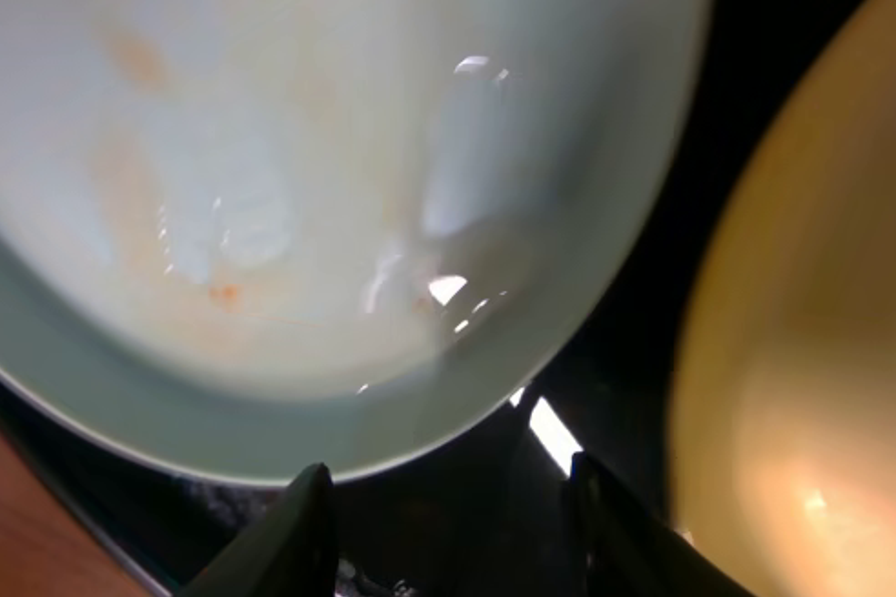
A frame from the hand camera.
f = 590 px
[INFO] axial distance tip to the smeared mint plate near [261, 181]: 4 cm
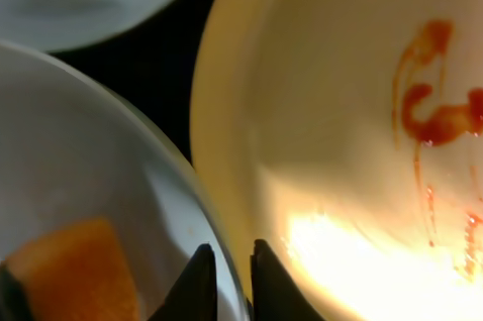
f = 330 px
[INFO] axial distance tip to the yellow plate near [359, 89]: 3 cm
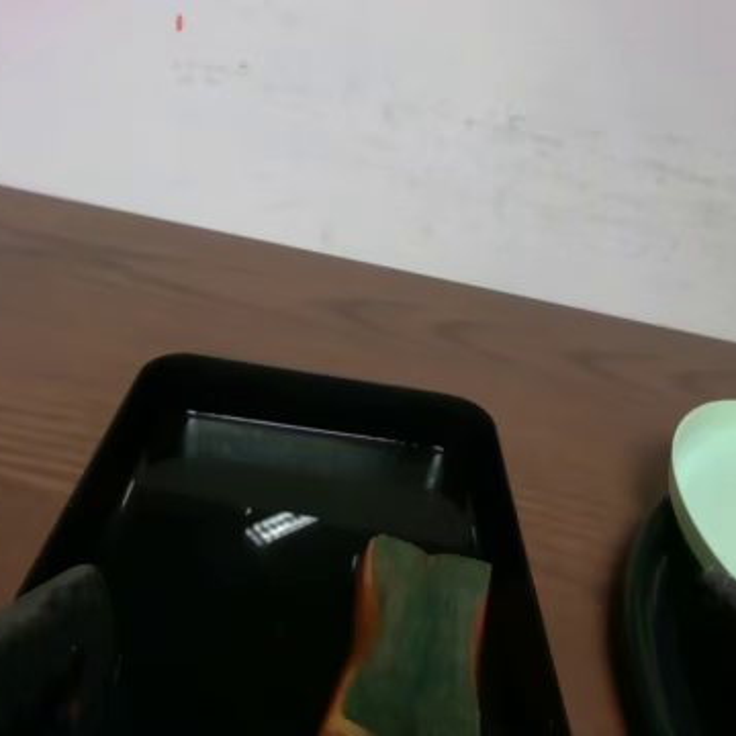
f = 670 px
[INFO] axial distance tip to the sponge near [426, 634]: 11 cm
